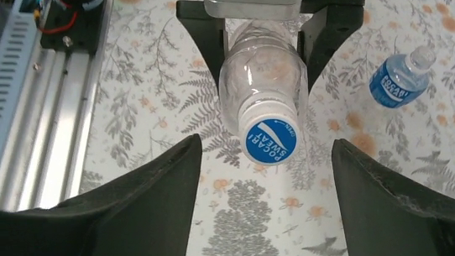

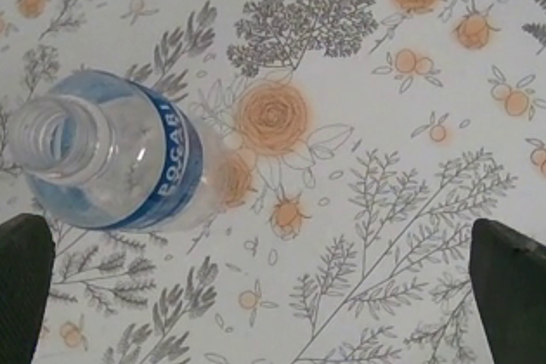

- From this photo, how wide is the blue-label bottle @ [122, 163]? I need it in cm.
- 6.0 cm
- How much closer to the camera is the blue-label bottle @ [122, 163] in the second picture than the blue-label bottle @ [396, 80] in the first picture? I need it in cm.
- 16.3 cm
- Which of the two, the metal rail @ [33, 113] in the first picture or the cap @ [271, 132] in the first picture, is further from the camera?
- The metal rail
